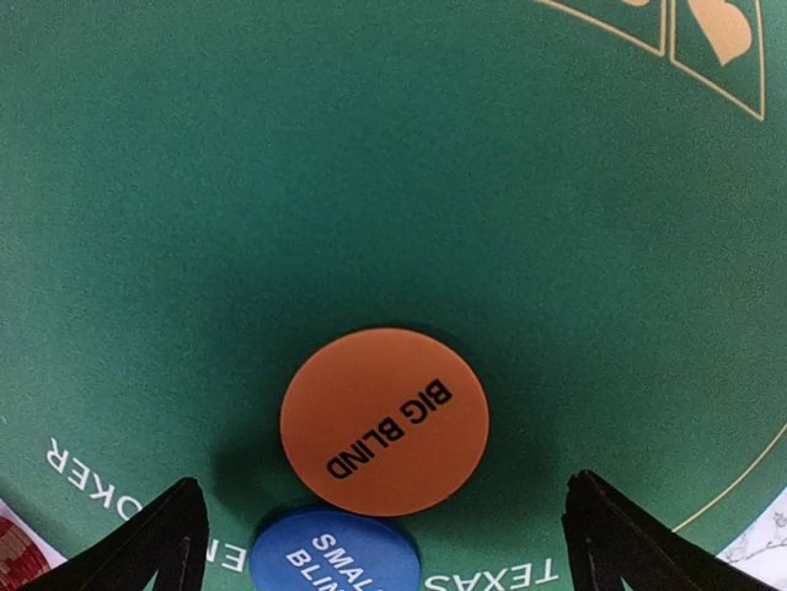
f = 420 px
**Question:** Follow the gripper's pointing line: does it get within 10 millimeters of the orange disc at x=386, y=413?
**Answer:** No.

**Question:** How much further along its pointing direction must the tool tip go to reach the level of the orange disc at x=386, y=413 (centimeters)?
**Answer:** 1.1 centimeters.

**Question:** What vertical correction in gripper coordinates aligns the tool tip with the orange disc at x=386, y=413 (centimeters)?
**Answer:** 2.2 centimeters up.

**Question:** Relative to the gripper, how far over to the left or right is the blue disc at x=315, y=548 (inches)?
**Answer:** 0.8 inches to the left.

